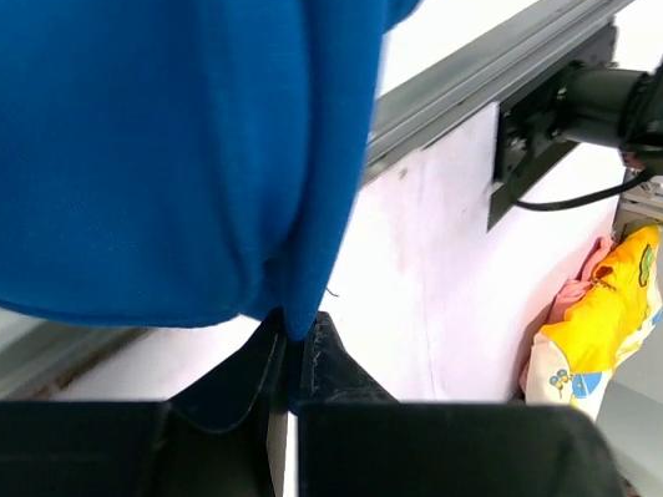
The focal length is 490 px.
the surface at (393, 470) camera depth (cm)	3.1
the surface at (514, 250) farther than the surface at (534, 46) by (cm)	11.2
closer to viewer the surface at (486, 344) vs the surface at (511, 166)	surface at (511, 166)
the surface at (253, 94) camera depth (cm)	11.9
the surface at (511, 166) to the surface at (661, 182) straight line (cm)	41.8
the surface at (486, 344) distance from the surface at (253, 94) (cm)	49.6
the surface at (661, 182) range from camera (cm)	70.0
